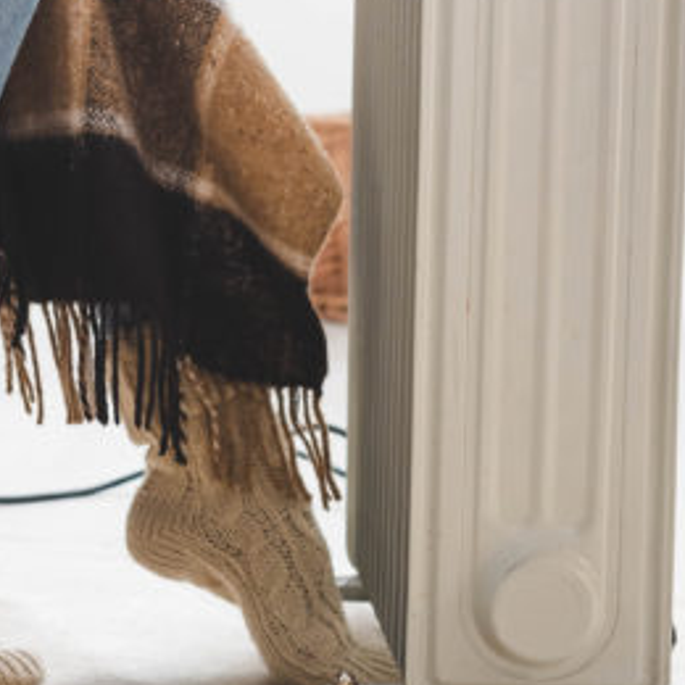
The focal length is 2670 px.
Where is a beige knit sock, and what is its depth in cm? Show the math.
Location: (248, 551)
Edge pixels: (130, 393), (362, 681)
Apparent size = sqrt((362 - 130)**2 + (681 - 393)**2) = 370 px
Actual size ~ 21.0 cm
Distance = focal length * actual size / apparent size = 2670 * 21.0 / 370 = 151.5 cm
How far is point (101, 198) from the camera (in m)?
1.511
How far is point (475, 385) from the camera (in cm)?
132.5
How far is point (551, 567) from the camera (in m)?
1.325
